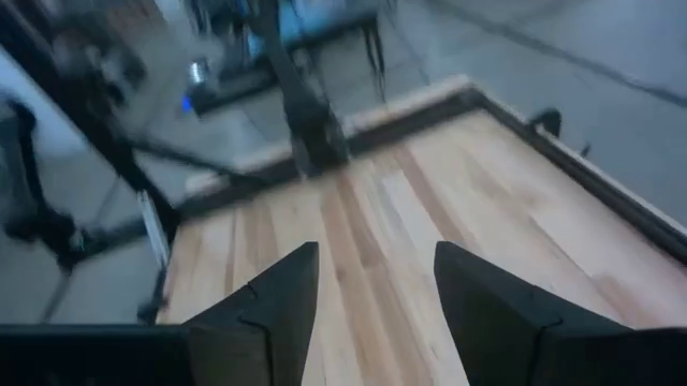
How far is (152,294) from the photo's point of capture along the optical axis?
629mm

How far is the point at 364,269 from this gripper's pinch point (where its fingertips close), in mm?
443

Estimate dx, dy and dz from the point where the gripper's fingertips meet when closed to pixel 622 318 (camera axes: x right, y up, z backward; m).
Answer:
(0.301, -0.120, -0.278)

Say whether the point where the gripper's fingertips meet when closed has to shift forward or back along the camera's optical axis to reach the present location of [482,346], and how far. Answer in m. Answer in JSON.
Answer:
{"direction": "back", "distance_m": 0.032}

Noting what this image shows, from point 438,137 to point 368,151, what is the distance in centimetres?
15.1

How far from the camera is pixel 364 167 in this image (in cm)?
73.0

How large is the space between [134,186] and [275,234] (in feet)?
0.992

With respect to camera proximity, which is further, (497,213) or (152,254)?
(152,254)

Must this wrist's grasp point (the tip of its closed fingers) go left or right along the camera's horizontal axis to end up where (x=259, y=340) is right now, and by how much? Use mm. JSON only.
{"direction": "left", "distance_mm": 24}

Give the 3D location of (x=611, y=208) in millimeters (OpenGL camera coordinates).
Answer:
(377, -18, -488)

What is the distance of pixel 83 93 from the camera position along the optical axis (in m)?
0.567

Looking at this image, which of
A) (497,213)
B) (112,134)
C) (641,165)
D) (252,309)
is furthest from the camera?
(641,165)

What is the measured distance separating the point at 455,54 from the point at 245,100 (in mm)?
2461

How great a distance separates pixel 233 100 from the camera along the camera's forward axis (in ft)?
3.798

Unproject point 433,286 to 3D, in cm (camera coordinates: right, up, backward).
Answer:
(12.3, -12.8, -48.5)

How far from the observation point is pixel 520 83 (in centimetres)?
242.3

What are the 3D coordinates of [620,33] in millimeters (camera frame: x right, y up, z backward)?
(2011, 1180, -2511)

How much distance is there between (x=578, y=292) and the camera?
42.2 cm

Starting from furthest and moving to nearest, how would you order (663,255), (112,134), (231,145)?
1. (231,145)
2. (112,134)
3. (663,255)

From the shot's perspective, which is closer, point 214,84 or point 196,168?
point 196,168

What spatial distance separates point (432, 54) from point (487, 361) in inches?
136.20

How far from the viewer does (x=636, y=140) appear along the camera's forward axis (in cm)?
173.5

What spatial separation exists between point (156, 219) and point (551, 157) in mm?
755

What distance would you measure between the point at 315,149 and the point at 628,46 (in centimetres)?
274.3

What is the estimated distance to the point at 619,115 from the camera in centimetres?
190.4

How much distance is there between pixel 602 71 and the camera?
7.389 ft

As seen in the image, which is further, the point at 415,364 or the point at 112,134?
the point at 112,134
